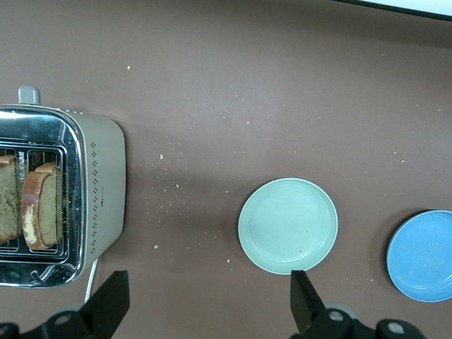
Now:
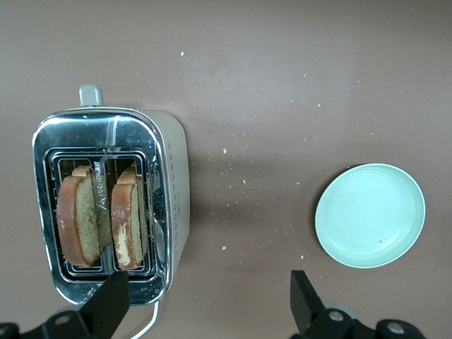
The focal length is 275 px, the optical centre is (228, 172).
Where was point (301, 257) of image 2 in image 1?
[228, 261]
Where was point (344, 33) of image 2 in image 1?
[272, 62]
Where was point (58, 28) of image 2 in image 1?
[17, 33]
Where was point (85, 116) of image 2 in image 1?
[13, 112]
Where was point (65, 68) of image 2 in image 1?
[20, 69]
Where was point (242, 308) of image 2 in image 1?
[170, 306]
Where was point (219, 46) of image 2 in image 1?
[162, 63]
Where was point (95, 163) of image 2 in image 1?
[20, 153]
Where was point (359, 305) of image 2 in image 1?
[280, 310]
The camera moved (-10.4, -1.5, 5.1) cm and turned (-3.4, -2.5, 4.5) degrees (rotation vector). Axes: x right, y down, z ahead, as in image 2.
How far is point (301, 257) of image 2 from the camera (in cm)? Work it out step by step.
Match in image 1: (228, 261)
Lens distortion: small
Without the rotation = (228, 261) rotated by (3.4, 2.5, -4.5) degrees = (246, 243)
Disparity in x = 246 − 301 = -55 px
Pixels from centre = 246 − 228 = 18 px
Depth = (focal length × move right − pixels from centre × move ahead) ÷ disparity = (275 × (-10.4) − 18 × 5.1) ÷ (-55) = (-2860 − 91.8) ÷ (-55) = -2951.8 ÷ (-55) = 53.7 cm
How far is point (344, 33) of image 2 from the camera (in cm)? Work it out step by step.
Match in image 1: (272, 62)
Lens distortion: small
Without the rotation = (272, 62) rotated by (3.4, 2.5, -4.5) degrees = (276, 38)
Disparity in x = 276 − 344 = -68 px
Pixels from centre = 276 − 228 = 48 px
Depth = (focal length × move right − pixels from centre × move ahead) ÷ disparity = (275 × (-10.4) − 48 × 5.1) ÷ (-68) = (-2860 − 244.8) ÷ (-68) = -3104.8 ÷ (-68) = 45.7 cm
